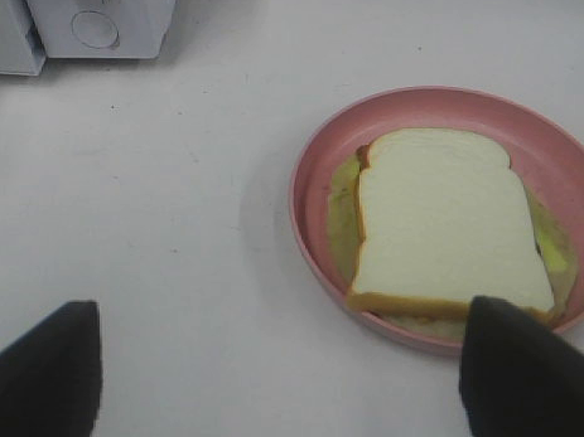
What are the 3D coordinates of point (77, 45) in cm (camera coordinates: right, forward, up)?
(-17.4, 50.3, 14.0)

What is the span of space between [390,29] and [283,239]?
0.817 ft

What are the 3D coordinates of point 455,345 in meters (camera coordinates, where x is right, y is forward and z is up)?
(0.088, 0.348, -0.068)

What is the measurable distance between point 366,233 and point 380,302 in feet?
0.134

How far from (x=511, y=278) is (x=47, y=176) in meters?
0.322

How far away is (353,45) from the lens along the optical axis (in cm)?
54.4

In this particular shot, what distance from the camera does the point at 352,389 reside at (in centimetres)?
35.7

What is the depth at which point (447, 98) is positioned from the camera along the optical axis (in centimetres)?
46.1

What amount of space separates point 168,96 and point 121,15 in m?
0.071

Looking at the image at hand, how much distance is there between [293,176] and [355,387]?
0.136 metres

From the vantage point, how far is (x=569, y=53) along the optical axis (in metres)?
0.534

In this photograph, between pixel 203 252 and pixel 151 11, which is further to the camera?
pixel 151 11

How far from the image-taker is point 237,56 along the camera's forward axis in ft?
1.765

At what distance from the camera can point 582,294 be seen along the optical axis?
37.7cm

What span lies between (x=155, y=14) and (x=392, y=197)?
253mm

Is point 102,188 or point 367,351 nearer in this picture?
point 367,351

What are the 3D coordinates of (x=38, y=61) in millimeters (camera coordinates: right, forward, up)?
(-211, 517, 131)

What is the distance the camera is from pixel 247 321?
383 mm

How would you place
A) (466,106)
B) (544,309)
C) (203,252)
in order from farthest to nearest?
1. (466,106)
2. (203,252)
3. (544,309)

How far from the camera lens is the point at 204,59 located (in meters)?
0.536

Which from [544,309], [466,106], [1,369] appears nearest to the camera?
[1,369]

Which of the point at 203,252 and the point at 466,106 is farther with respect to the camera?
the point at 466,106

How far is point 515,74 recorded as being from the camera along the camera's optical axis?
1.702 feet
